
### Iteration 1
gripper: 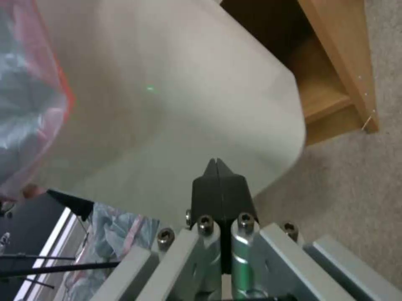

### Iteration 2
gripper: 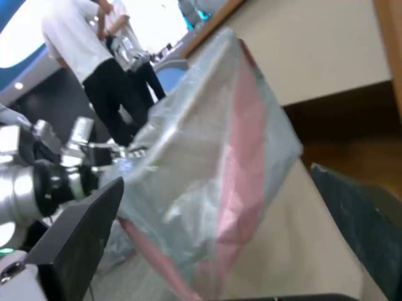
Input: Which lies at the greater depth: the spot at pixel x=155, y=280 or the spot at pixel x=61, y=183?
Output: spot at pixel x=155, y=280
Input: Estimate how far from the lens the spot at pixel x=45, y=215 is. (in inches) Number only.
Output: 11.4
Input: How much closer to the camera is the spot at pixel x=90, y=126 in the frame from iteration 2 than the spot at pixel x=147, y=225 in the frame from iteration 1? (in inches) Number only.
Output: 18.8
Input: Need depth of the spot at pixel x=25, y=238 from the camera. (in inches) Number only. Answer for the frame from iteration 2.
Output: 11.2
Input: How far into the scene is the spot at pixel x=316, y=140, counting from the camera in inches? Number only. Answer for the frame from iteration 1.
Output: 16.1
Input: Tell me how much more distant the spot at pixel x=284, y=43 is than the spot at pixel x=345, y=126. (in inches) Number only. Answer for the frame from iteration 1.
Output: 6.9
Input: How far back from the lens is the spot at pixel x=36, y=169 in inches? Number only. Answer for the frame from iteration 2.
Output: 11.3
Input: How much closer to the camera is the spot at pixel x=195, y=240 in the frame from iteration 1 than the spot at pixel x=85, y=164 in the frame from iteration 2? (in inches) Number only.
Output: 9.0
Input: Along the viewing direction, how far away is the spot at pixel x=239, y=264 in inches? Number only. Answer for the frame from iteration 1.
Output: 3.5
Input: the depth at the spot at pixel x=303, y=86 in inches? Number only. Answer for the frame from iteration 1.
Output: 16.4
